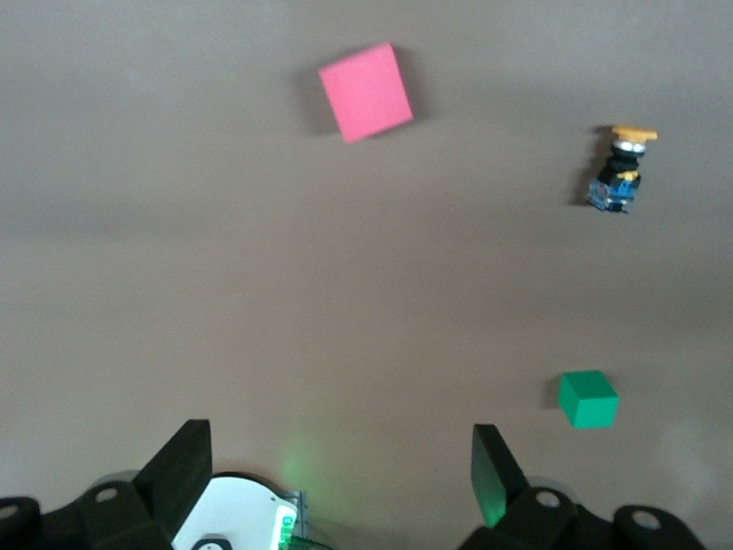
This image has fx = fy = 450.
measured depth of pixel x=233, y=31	38.0 cm
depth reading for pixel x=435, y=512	70.2 cm
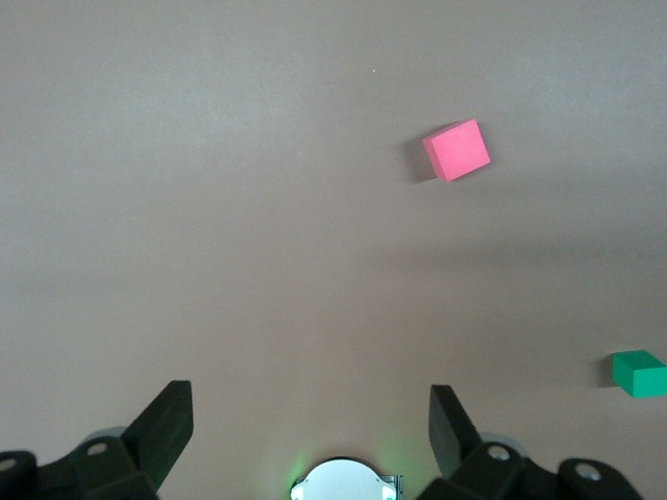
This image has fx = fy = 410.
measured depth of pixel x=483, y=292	62.2 cm
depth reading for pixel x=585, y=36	52.2 cm
